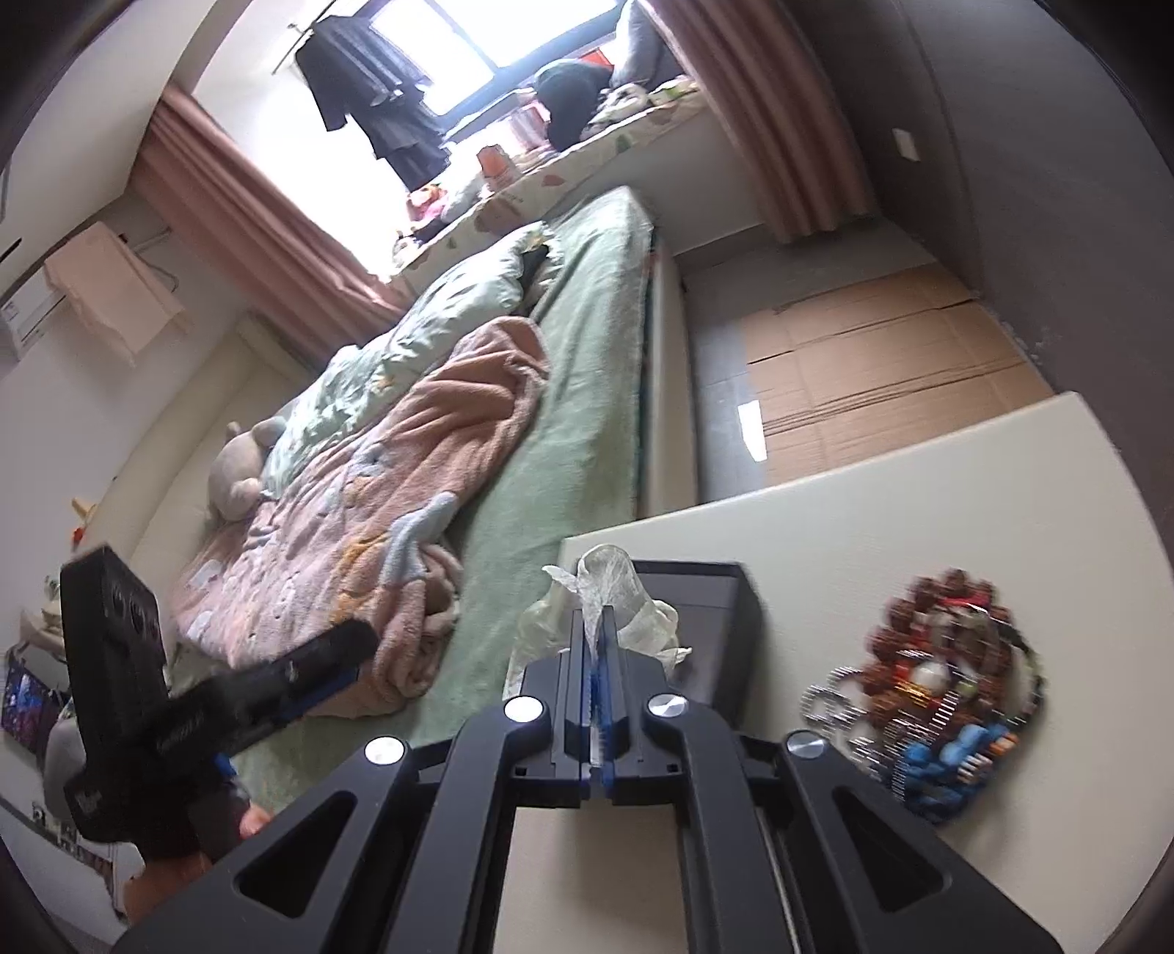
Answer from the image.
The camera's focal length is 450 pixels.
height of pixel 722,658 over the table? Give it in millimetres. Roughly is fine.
Pixel 722,658 is 55 mm above the table.
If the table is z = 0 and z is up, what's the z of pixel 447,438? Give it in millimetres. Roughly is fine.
Pixel 447,438 is 50 mm above the table.
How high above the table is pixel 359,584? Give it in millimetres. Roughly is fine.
Pixel 359,584 is 74 mm above the table.
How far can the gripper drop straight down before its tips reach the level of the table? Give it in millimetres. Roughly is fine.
The tool tip's height over the table is 151 mm.
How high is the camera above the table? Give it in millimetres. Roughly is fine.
The lens's height over the table is 253 mm.
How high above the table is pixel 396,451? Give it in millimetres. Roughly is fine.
Pixel 396,451 is 84 mm above the table.
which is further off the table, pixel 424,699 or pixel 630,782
The one that's higher is pixel 630,782.
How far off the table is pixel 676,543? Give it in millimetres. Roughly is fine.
Relative to the table, the height of pixel 676,543 is 0 mm.
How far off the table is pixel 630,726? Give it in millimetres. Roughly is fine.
Pixel 630,726 is 174 mm above the table.
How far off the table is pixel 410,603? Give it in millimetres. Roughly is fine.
Relative to the table, the height of pixel 410,603 is 41 mm.
